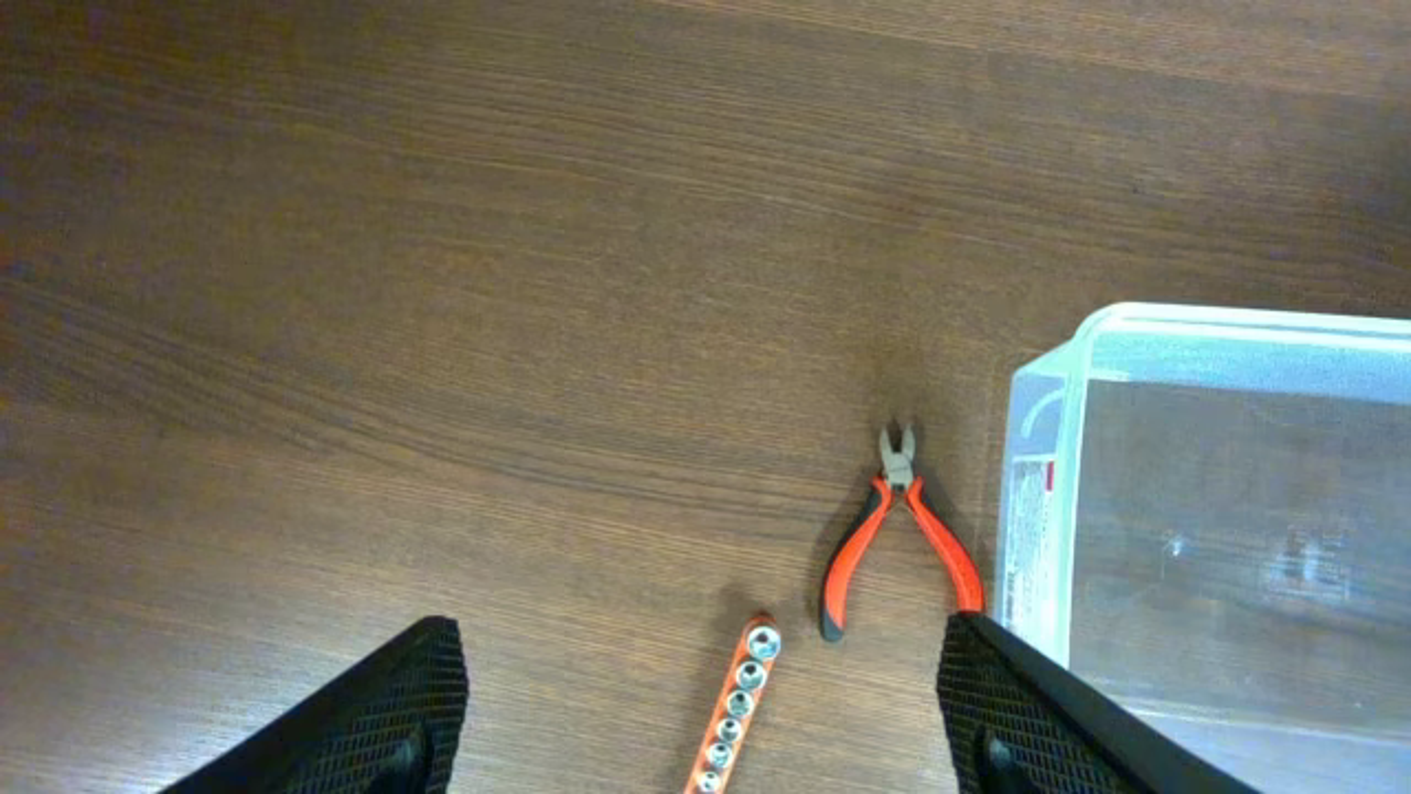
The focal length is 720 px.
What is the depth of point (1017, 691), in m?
0.07
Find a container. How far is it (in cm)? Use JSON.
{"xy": [1202, 576], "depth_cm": 35.1}
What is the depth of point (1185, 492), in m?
0.36
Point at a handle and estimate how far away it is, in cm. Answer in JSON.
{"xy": [860, 537], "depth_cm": 35.1}
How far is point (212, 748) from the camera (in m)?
0.37
